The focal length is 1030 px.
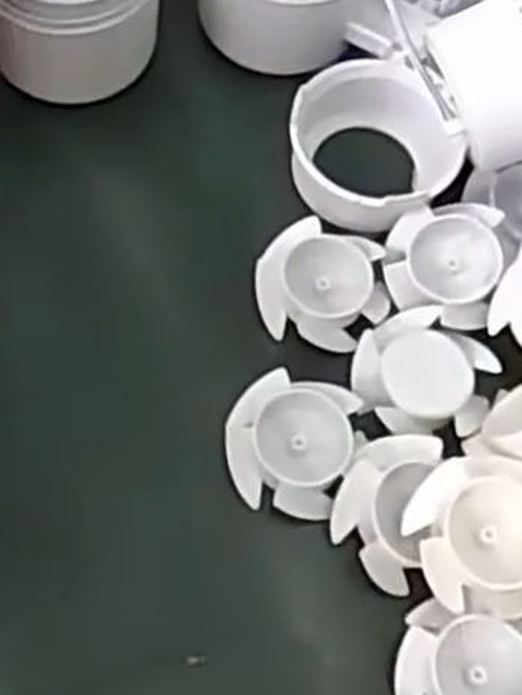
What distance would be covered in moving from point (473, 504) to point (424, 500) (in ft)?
0.041

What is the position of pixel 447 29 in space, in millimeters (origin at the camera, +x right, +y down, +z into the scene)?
(57, -98, 317)

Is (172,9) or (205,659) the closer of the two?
(205,659)

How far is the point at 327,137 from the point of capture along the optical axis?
356 millimetres

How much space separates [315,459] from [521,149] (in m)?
0.114

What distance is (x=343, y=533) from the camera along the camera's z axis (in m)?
0.295

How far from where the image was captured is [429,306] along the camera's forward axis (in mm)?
319

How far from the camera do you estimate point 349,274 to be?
0.327 metres

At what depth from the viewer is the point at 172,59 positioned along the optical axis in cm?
36.2

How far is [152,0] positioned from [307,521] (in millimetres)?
163

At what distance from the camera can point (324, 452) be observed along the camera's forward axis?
0.306 m

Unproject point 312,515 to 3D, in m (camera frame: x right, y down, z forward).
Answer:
(0.013, 0.046, 0.296)

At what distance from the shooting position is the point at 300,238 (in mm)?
325

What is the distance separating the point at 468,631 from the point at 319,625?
39mm

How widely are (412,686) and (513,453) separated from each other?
66 millimetres

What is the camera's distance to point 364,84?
1.115 feet

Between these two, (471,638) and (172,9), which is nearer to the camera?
(471,638)

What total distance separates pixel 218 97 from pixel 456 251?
101mm

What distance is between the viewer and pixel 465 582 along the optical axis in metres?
0.284

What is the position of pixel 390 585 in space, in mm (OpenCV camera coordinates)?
(34, 64, 294)
